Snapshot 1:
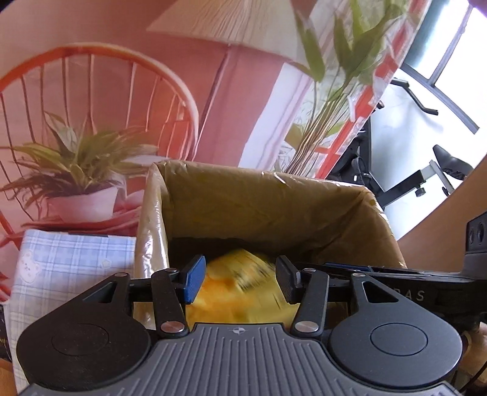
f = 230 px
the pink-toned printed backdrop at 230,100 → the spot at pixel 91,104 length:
216mm
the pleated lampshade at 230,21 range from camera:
225mm
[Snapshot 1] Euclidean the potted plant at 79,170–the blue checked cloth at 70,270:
167mm
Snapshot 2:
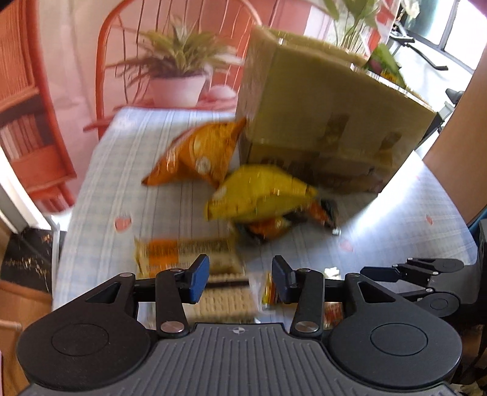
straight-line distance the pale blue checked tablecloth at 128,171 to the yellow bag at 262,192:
224mm
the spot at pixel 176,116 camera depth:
457mm
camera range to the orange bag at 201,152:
278mm
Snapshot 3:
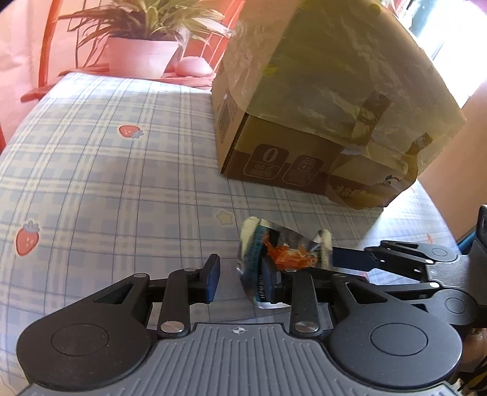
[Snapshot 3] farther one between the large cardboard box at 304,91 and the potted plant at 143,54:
the potted plant
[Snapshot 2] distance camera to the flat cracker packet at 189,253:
234mm
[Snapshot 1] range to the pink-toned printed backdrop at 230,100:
343mm
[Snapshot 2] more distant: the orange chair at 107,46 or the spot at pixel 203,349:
the orange chair at 107,46
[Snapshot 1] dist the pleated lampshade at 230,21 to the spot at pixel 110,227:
432mm
